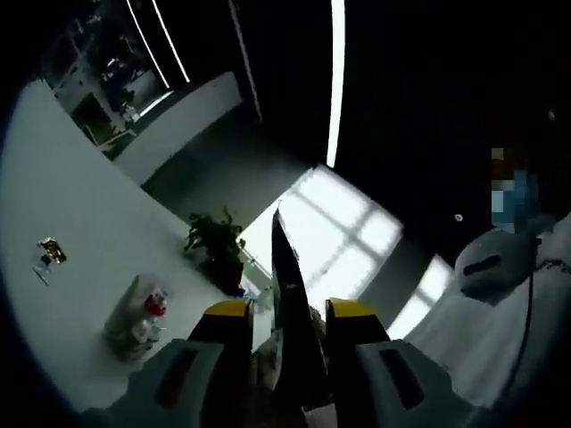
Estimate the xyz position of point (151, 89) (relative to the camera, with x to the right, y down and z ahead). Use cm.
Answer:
(-374.7, -336.8, 322.5)

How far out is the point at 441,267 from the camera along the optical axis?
2.126 meters

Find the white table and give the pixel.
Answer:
[62,197]

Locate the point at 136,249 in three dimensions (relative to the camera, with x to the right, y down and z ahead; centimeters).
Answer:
(-53.7, 12.5, 49.2)

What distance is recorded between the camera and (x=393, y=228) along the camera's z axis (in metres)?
2.464

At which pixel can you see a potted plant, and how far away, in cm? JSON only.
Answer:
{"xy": [213, 249], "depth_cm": 95.5}

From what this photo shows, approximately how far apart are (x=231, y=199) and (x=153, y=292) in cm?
271.2

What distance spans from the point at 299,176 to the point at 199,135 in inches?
93.19

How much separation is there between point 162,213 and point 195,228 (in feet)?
1.139

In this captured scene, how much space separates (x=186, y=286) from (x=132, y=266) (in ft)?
0.917

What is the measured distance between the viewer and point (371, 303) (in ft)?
6.854

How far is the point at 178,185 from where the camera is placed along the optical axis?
2.952 m

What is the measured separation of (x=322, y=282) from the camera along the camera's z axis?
2293mm

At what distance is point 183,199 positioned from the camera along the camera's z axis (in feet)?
9.370

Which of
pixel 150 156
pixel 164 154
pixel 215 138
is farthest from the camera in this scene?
pixel 215 138

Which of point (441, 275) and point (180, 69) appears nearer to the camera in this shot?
point (441, 275)

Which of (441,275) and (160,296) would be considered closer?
(160,296)

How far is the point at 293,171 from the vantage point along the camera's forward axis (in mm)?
2990

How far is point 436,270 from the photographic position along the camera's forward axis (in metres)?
2.124

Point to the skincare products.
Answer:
(134, 318)

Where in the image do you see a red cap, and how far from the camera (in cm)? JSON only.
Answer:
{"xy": [155, 303], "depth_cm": 22.8}
